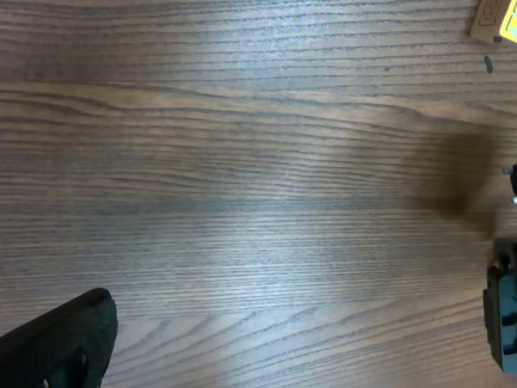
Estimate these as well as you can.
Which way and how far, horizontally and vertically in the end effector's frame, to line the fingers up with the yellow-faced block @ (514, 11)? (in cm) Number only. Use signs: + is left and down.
-12.3, -5.8
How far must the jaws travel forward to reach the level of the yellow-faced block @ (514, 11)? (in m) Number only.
0.184
